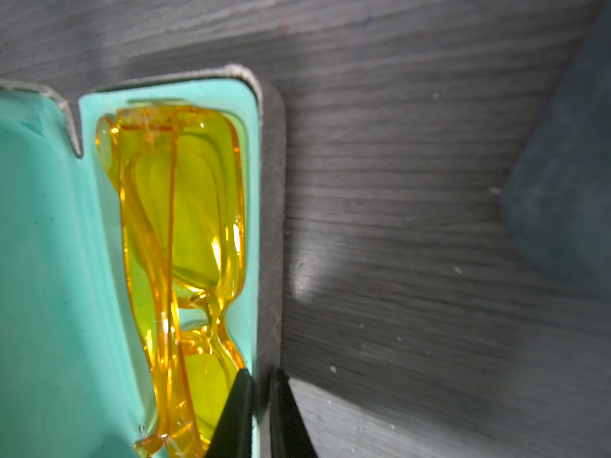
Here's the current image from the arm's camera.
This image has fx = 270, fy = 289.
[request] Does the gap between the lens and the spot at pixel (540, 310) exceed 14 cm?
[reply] No
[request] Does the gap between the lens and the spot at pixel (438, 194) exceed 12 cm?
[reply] No
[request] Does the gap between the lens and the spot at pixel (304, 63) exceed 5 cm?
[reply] Yes
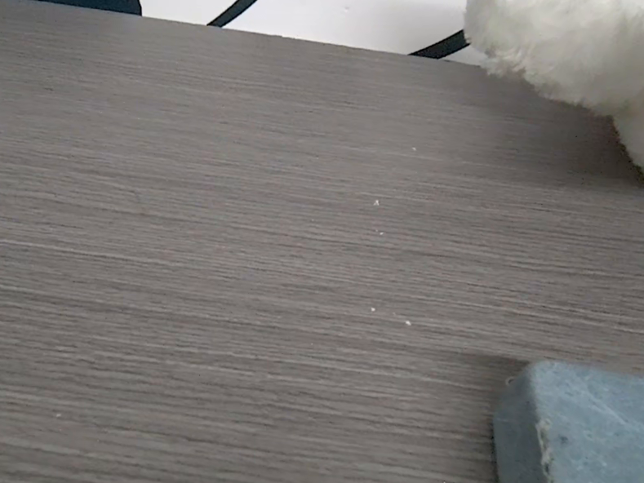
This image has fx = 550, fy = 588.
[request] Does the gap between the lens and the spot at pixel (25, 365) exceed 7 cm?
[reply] Yes
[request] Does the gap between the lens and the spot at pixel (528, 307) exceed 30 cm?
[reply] No
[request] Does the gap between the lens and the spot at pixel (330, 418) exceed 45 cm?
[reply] No
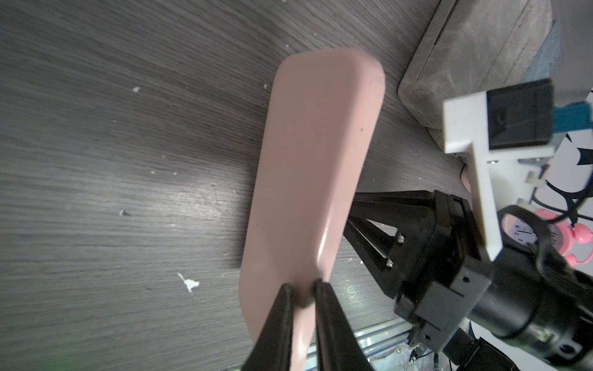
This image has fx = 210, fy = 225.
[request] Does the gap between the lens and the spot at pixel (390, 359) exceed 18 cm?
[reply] Yes
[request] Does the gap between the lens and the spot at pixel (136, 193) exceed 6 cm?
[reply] Yes
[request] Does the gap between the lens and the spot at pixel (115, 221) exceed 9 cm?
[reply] Yes
